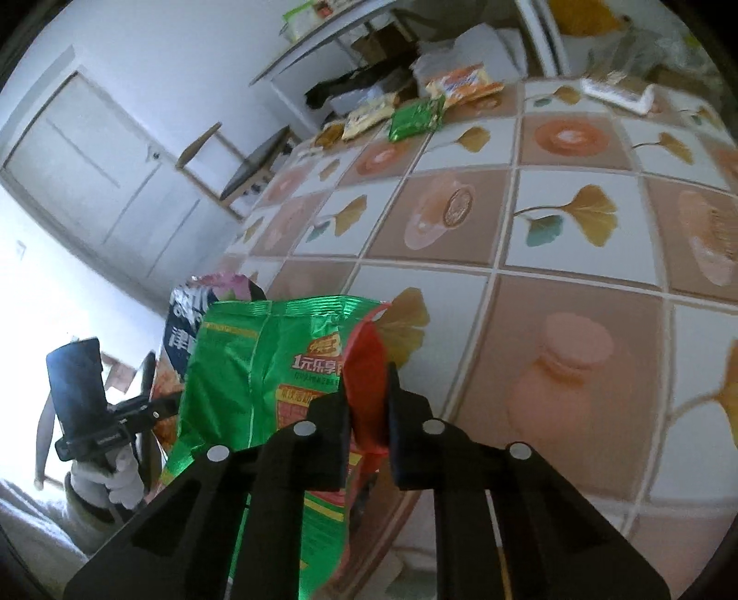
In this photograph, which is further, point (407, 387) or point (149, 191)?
point (149, 191)

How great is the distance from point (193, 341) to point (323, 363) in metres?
0.150

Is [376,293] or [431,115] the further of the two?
[431,115]

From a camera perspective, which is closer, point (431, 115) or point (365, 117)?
point (431, 115)

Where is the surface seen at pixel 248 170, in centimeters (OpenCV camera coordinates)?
(-53.2, -60.4, 110.5)

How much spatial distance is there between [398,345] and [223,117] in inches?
74.55

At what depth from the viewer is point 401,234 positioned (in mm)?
199

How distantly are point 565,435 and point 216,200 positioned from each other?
144.9cm

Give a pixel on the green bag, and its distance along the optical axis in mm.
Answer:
[258,369], 148 mm

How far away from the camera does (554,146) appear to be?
161mm

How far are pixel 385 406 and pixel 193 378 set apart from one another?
14.6 centimetres

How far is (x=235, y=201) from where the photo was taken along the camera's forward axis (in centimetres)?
122.9

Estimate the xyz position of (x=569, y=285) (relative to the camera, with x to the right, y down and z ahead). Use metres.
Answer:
(0.100, -0.009, 0.114)

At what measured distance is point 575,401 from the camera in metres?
0.089

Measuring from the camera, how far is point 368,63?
4.131ft

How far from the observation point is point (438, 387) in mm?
128

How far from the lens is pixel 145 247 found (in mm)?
1361

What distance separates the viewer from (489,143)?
0.203m
